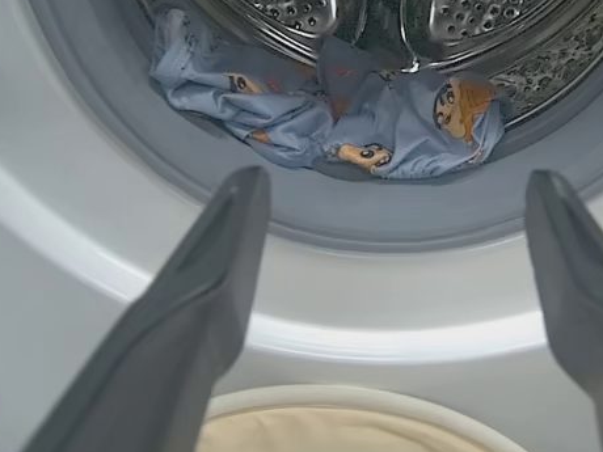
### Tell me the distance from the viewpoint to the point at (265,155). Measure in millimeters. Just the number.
401

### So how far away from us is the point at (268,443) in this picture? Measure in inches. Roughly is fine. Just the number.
17

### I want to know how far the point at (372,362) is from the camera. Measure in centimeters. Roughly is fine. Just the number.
42

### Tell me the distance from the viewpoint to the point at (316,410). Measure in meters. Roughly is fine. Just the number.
0.43

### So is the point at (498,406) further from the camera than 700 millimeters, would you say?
no

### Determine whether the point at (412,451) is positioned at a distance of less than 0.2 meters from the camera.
no

